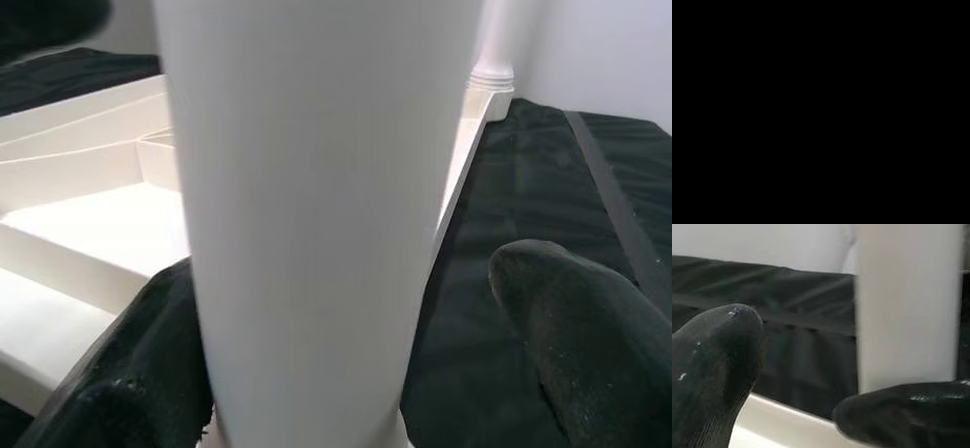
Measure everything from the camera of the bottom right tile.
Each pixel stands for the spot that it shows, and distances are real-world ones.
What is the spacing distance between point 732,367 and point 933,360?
0.285 feet

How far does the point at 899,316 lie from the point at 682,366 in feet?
0.286

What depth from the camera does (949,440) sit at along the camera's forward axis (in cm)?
14.0

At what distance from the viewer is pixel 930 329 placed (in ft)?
0.463

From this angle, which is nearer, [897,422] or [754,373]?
[754,373]

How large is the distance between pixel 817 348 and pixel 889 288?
179 mm

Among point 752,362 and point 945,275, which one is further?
point 945,275

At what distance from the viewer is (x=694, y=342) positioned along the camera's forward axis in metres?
0.074

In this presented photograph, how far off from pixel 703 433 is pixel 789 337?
25.9 cm

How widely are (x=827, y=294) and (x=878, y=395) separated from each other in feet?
0.783

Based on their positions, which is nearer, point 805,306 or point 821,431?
point 821,431

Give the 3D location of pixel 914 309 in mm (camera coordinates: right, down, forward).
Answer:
(32, -9, 137)

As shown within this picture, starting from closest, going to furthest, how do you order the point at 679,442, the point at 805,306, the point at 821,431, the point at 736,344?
the point at 679,442 < the point at 736,344 < the point at 821,431 < the point at 805,306

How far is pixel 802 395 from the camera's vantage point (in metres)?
0.268

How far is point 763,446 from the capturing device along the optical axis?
0.723 ft

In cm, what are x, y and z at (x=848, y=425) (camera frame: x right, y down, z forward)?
(1.1, 3.4, 15.9)

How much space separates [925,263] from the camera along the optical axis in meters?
0.129

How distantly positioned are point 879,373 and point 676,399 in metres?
0.100

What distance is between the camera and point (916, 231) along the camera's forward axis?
12.4 cm

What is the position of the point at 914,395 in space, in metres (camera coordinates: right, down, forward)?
(0.033, 0.020, 0.142)

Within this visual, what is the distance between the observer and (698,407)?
6.6cm

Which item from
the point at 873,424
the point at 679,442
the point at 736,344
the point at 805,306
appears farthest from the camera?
the point at 805,306

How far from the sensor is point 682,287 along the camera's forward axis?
0.425 m
